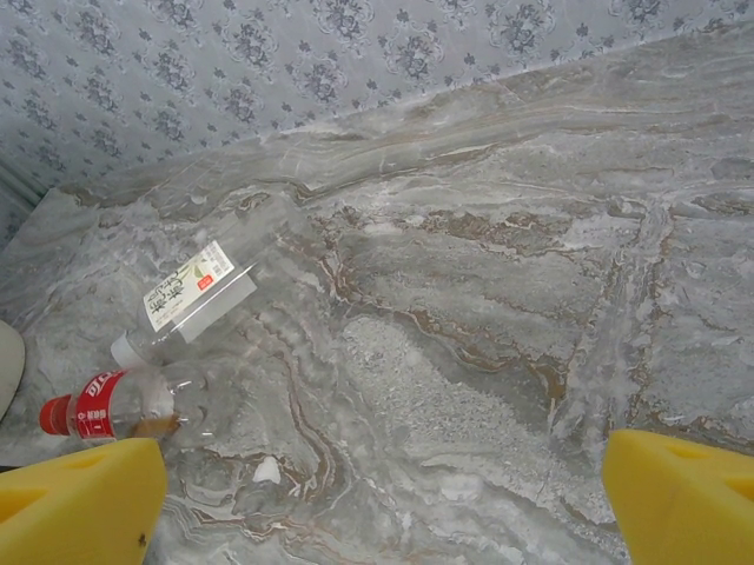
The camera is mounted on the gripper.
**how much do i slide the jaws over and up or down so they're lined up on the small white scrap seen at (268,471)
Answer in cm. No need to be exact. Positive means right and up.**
(-8, -18)

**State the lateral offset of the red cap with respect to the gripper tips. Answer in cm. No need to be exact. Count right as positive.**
-25

